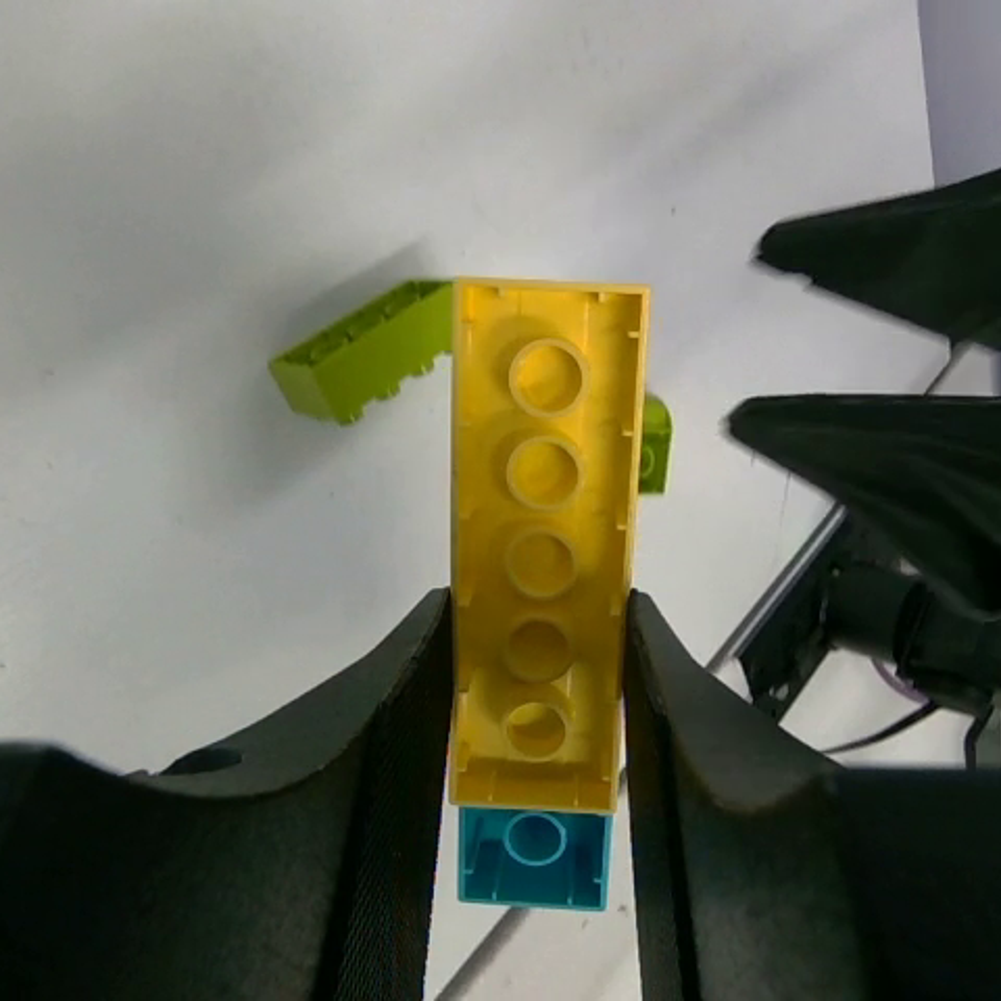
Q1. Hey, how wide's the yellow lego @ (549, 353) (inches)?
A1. 1.1 inches

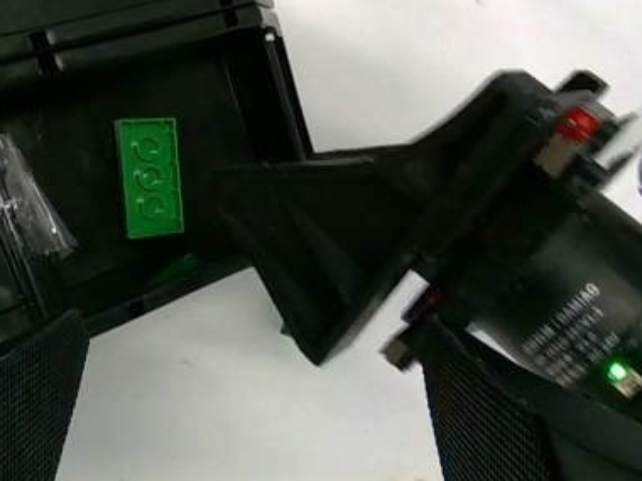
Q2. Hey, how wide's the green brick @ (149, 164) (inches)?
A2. 1.2 inches

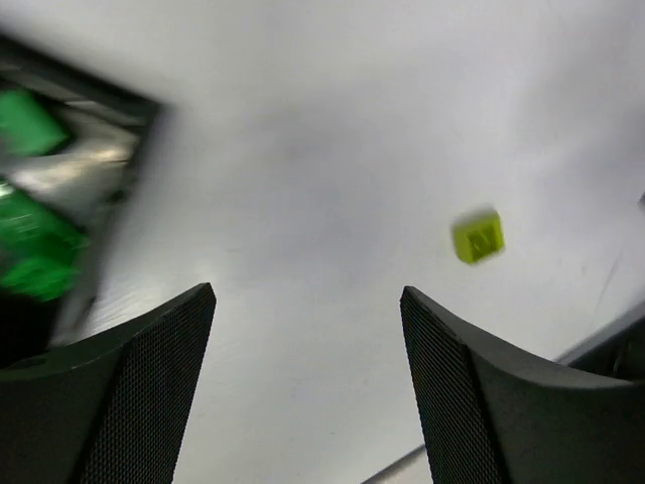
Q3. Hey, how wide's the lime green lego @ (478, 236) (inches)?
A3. 1.8 inches

